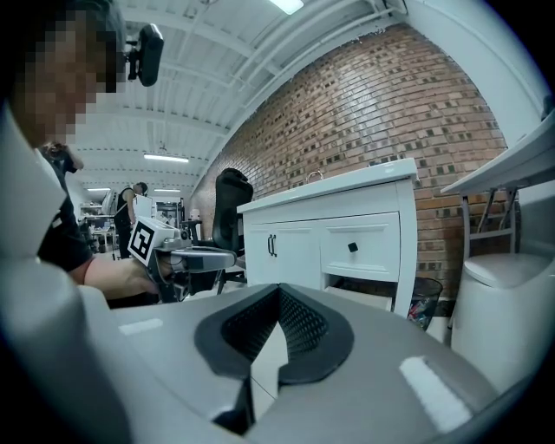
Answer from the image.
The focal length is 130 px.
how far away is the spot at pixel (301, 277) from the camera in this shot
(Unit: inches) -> around 23.5 inches
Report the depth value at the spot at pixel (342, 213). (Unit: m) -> around 0.438 metres
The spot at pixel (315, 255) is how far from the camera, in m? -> around 0.535 metres
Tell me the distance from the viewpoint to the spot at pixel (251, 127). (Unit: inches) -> around 66.3 inches
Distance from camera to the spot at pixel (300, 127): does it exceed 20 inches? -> yes
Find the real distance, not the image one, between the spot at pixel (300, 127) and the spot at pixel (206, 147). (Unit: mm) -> around 3037 millimetres
